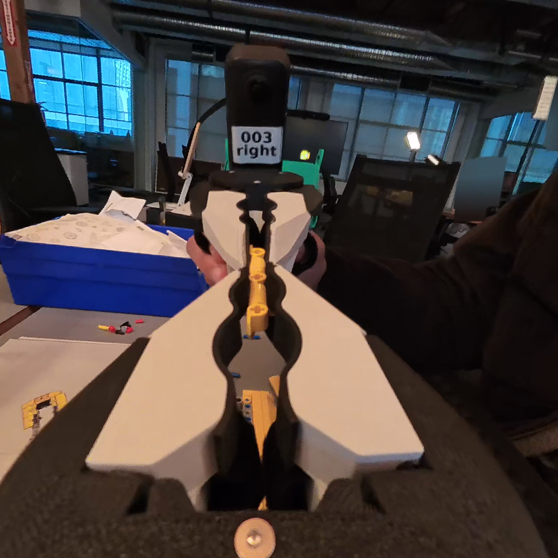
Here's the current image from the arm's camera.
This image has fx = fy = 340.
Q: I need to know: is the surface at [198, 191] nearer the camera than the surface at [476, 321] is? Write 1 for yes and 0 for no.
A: 1
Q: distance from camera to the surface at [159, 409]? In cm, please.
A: 7.1 cm.
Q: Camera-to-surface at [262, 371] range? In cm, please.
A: 41.9 cm.
